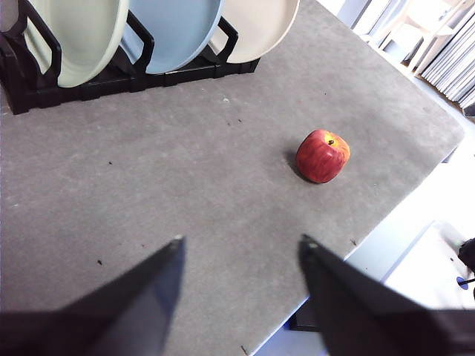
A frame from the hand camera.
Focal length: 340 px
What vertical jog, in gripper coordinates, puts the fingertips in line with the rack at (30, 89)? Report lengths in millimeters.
32mm up
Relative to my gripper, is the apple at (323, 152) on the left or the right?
right
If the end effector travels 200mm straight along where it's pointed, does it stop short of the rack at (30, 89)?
yep
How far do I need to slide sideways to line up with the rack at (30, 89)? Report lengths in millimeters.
244mm left
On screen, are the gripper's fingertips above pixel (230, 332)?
yep
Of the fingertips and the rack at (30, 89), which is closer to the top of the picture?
the rack at (30, 89)
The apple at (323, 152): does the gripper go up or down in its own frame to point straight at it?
down
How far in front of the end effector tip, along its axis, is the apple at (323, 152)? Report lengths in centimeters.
33.6cm
